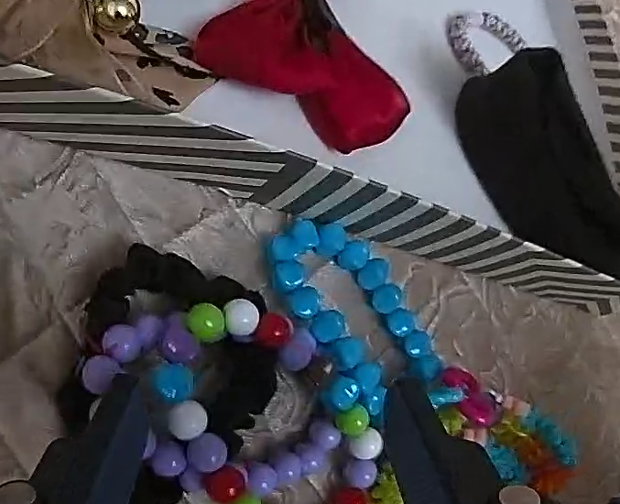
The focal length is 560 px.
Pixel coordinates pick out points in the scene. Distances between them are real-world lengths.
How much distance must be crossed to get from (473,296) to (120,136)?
0.459 ft

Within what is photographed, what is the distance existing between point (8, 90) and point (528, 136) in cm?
17.7

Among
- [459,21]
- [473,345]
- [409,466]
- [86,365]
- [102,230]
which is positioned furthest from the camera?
[459,21]

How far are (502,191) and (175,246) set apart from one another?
0.134 metres

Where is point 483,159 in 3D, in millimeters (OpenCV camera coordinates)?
(71, -37, 222)

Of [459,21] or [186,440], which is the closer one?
[186,440]

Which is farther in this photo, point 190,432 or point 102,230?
point 102,230

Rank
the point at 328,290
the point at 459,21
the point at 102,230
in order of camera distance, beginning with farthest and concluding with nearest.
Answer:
the point at 459,21, the point at 328,290, the point at 102,230

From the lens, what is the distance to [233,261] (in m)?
0.167

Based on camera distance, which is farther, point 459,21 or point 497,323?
point 459,21

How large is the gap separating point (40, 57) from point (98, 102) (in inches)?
1.13

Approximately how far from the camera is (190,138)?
14.0 cm

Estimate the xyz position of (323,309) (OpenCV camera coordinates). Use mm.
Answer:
(4, 16, 162)

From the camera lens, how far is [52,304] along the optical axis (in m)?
0.138

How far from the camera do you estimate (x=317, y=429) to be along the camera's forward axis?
0.155m

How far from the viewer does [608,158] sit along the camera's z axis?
10.25 inches

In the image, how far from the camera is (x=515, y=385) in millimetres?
205

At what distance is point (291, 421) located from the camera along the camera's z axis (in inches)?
6.20

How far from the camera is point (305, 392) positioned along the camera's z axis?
163 mm

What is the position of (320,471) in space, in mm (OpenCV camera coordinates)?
(4, 64, 156)

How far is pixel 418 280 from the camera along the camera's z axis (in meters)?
0.199

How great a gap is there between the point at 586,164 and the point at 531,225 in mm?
34

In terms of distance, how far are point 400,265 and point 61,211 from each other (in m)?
0.114
